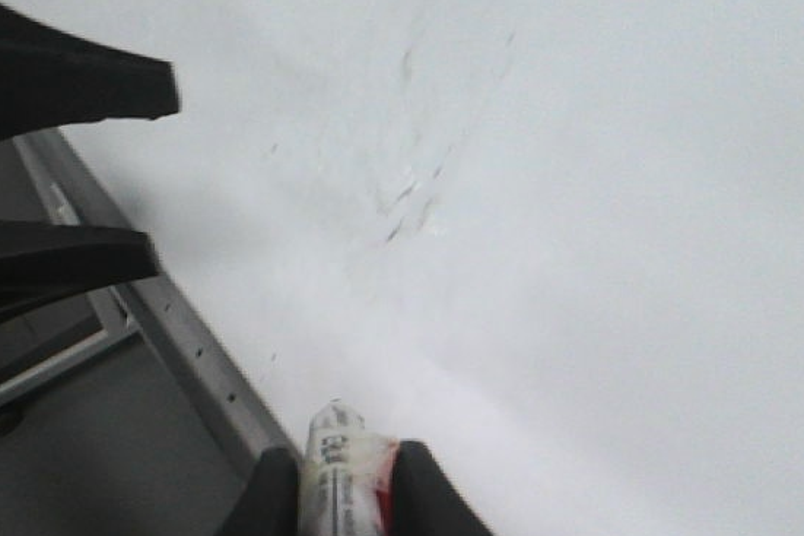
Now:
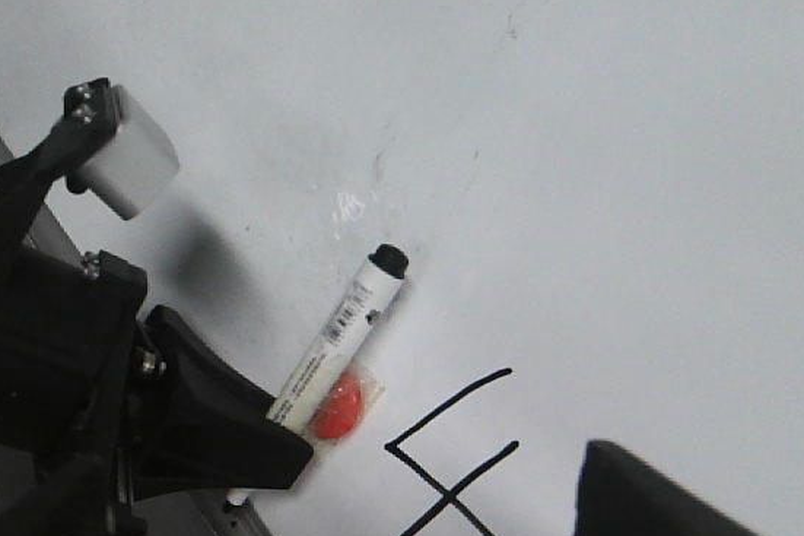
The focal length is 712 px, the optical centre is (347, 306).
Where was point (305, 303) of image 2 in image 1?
[335, 216]
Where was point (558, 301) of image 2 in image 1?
[601, 188]
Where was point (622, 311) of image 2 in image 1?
[672, 191]
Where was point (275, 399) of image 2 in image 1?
moved
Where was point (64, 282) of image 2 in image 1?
moved
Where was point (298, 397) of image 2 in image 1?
moved
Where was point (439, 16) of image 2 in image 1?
out of view
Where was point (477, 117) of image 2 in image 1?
[511, 2]
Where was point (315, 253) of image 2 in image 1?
[344, 164]
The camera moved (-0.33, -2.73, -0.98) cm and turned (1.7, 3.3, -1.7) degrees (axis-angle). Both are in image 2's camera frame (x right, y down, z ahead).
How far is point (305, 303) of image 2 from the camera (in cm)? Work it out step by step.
Match in image 1: (335, 216)
Lens distortion: small
Corrected for the turn = (335, 216) rotated by (-1.7, -3.3, 1.7) degrees = (296, 236)
Disparity in y = 236 - 303 = -67 px
Pixels from centre = 236 - 306 = -70 px
Depth = (focal length · move down - pixels from centre · move ahead) / disparity = (712 · (-2.73) - (-70) · (-0.98)) / (-67) = (-1943.76 - 68.6) / (-67) = -2012.36 / (-67) = 30.0 cm
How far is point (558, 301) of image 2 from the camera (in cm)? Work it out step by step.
Match in image 1: (601, 188)
Lens distortion: small
Corrected for the turn = (601, 188) rotated by (-1.7, -3.3, 1.7) degrees = (558, 218)
Disparity in y = 218 - 301 = -83 px
Pixels from centre = 218 - 306 = -88 px
Depth = (focal length · move down - pixels from centre · move ahead) / disparity = (712 · (-2.73) - (-88) · (-0.98)) / (-83) = (-1943.76 - 86.24) / (-83) = -2030 / (-83) = 24.5 cm
